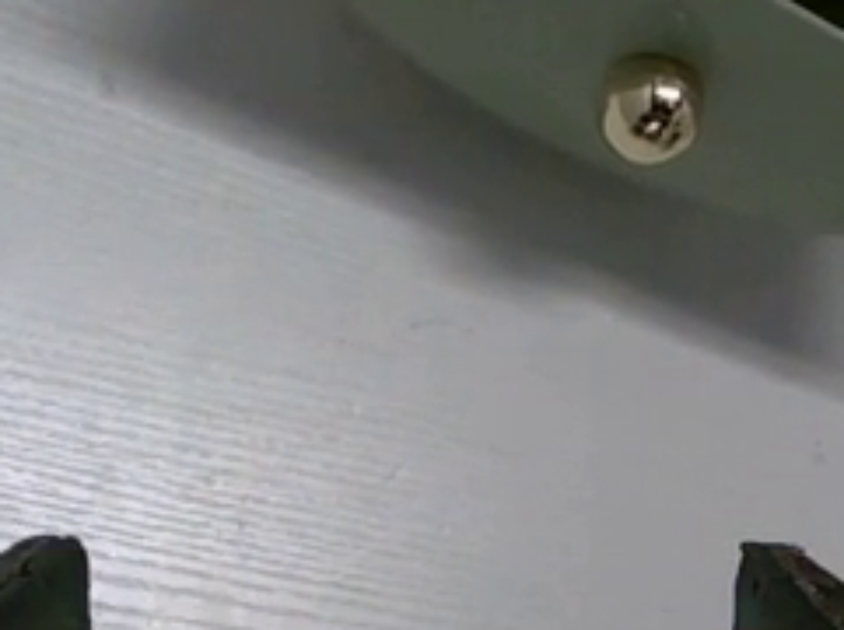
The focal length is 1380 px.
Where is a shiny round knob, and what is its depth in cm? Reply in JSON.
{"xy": [646, 96], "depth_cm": 28.2}
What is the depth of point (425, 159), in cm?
33.3
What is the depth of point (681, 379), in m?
0.35
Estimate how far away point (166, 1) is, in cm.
31.3
